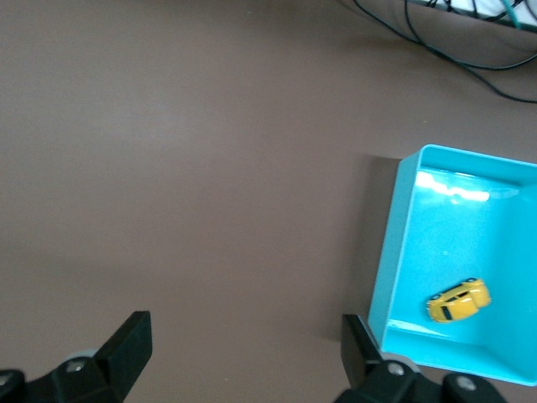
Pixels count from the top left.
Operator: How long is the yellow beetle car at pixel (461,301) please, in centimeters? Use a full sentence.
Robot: The estimate for the length of the yellow beetle car at pixel (461,301) is 10 centimetres.
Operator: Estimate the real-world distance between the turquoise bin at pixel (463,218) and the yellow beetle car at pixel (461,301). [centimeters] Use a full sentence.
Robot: A string stretched from the turquoise bin at pixel (463,218) to the yellow beetle car at pixel (461,301) would measure 14 centimetres.
